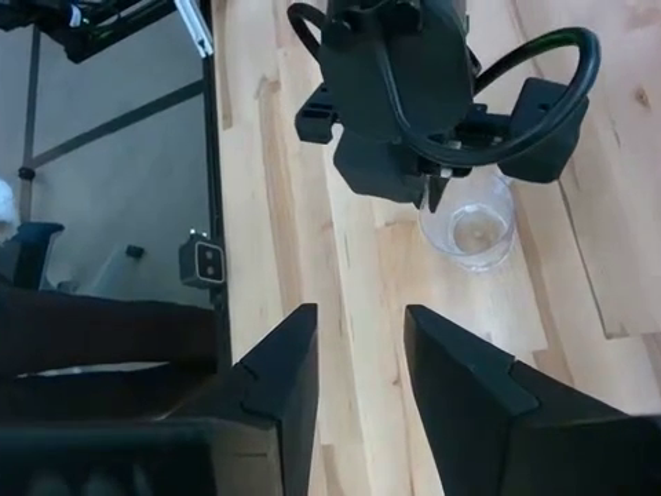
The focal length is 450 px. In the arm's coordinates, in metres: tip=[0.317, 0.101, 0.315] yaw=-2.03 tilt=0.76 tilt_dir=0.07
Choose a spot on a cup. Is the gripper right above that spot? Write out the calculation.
Cup: at (467, 229)
Spot straight below the gripper: (502, 360)
Gap right in the image: about -0.020 m
Gap up in the image: about 0.123 m
Image right, in the arm's axes = (cos(yaw), sin(yaw)) = (cos(-2.03), sin(-2.03)) = (-0.443, -0.896)
Image up, in the arm's axes = (-sin(yaw), cos(yaw)) = (0.896, -0.443)
Move = gap right * image right + gap up * image up = -0.020 * (-0.443, -0.896) + 0.123 * (0.896, -0.443) = (0.119, -0.037) m
Target = tip + move = (0.317, 0.101) + (0.119, -0.037) = (0.436, 0.064) m
Length of the move = sqrt(0.119^2 + (-0.037)^2) = 0.125 m
Lined up (within 0.02 m)? 0.125 >= 0.02, so no
